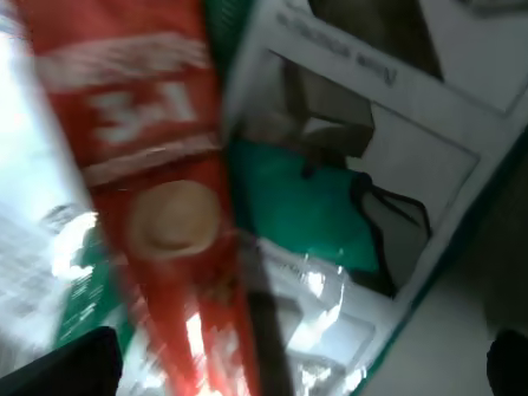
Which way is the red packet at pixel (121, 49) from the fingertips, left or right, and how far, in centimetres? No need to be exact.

That's 3 cm left.

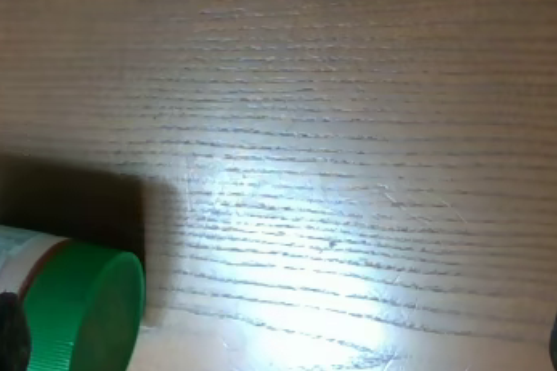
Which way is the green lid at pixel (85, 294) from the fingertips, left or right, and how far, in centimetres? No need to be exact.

That's 7 cm left.

